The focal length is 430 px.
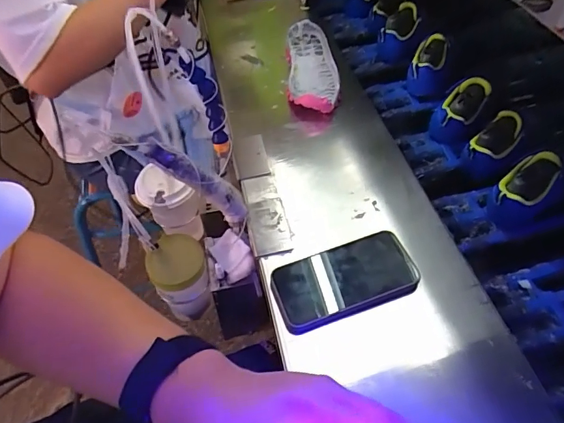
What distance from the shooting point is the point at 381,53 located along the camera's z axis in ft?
2.895

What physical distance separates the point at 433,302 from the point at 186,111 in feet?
1.886

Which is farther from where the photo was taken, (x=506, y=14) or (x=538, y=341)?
(x=506, y=14)

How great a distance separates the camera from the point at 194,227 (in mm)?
714

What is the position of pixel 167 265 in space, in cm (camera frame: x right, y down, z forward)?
(-14.9, 7.0, 57.3)

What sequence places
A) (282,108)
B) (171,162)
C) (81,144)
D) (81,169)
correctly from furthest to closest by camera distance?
(81,169), (81,144), (282,108), (171,162)

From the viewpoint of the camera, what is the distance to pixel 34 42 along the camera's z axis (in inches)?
19.96

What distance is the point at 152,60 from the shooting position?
0.756 m

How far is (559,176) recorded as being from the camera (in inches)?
22.70

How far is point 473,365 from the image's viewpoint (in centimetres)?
49.2

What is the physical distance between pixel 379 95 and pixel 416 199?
30.1cm

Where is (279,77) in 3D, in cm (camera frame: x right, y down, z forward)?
(-0.4, -24.1, 77.4)

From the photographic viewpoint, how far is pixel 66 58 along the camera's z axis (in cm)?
54.1

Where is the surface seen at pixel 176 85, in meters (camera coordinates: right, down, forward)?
(-0.199, -0.239, 0.817)

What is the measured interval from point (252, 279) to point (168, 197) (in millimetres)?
175

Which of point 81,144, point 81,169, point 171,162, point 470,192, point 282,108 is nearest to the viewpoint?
point 171,162

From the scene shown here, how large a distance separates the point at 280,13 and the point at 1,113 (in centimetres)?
71.8

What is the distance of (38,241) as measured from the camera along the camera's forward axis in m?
0.354

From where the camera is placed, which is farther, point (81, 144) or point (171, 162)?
point (81, 144)

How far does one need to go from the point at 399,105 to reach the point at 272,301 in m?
0.470

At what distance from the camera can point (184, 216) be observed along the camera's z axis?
0.683 metres

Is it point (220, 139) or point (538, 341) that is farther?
point (220, 139)

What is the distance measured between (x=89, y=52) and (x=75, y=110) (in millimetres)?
269
